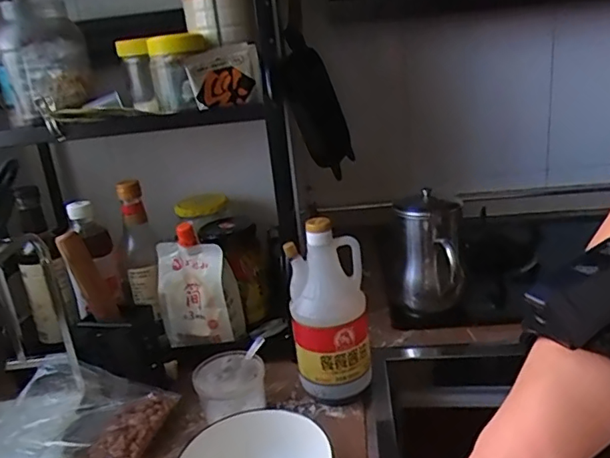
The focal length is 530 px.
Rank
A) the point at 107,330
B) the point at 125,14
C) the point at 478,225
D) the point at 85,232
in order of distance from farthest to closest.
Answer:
the point at 478,225, the point at 125,14, the point at 85,232, the point at 107,330

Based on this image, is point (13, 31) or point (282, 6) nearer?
point (13, 31)

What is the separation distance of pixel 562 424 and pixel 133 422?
46.9 cm

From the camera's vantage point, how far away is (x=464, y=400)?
2.376 feet

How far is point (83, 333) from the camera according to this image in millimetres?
626

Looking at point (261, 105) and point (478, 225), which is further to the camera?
point (478, 225)

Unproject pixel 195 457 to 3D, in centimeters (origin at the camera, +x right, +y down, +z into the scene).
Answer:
(-10.1, 21.1, 48.9)

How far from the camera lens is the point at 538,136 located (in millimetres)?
1162

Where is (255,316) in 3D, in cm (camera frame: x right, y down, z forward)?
(-7.2, 12.7, 77.4)

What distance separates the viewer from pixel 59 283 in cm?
74.8

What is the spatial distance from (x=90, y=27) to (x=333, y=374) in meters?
0.613

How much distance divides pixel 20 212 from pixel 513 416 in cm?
66.9

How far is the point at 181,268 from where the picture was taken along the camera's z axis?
2.363 feet

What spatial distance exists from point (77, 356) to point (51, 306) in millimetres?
143

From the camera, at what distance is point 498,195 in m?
1.200

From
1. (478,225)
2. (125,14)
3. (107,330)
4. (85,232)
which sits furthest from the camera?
(478,225)

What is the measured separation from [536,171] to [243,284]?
76.7 cm

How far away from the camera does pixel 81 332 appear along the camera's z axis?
2.055 feet

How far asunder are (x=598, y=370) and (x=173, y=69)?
22.31 inches

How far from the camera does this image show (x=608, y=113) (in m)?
1.130

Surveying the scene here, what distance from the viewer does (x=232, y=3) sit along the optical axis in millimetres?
701

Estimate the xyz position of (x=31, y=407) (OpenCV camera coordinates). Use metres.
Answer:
(-0.328, 0.214, 0.637)
